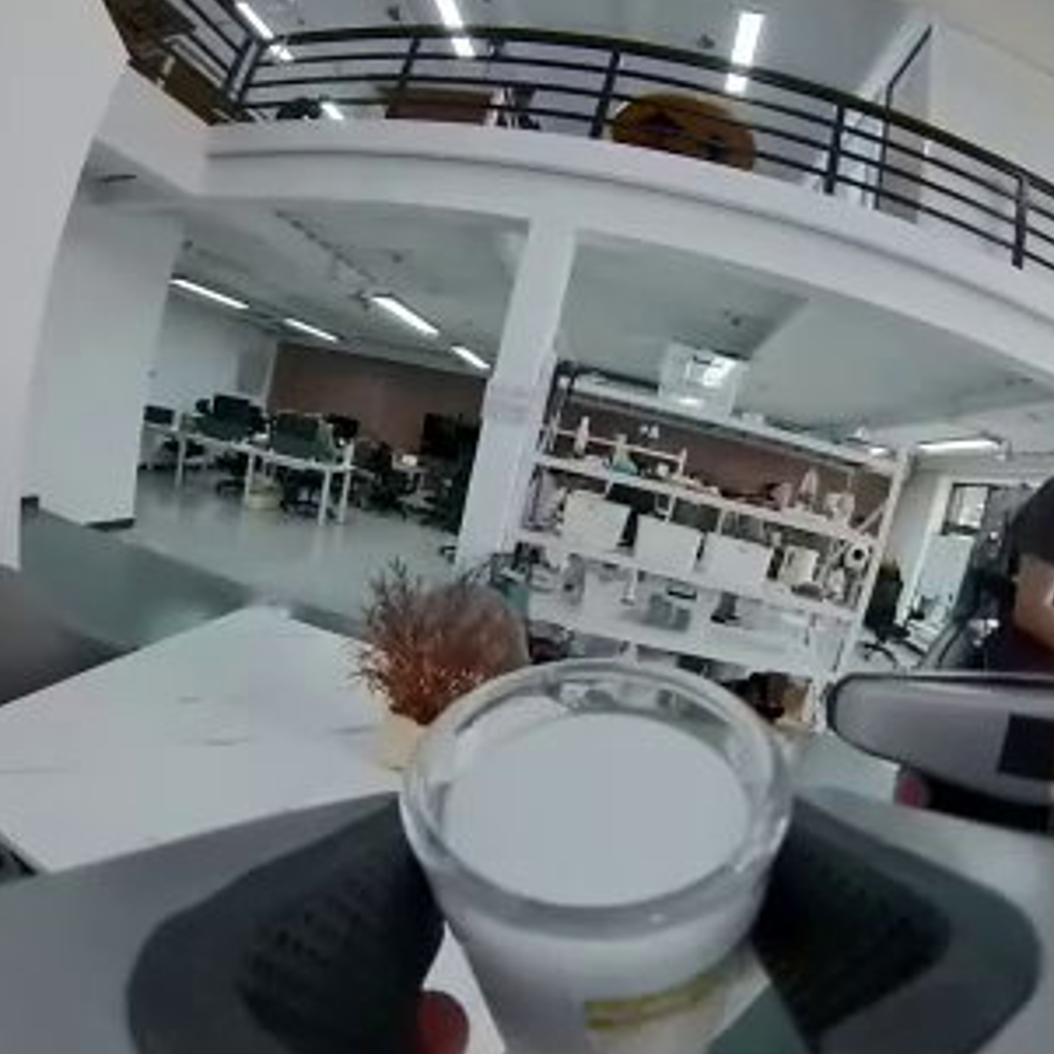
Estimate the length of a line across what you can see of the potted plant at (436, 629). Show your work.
Physical span ≈ 19.4 cm
Endpoints: (367, 689), (487, 587)
Apparent span = √((487 - 367)² + (689 - 587)²) = 157 px
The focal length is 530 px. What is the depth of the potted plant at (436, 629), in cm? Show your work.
Distance from the camera = focal length · physical span / apparent span = 530 · 19.4 / 157 = 65.5 cm
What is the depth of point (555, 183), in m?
2.418
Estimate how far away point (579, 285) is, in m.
3.957
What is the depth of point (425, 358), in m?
5.968
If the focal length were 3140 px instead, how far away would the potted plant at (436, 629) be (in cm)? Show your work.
Distance from the camera = focal length · physical span / apparent span = 3140 · 19.4 / 157 = 388.0 cm
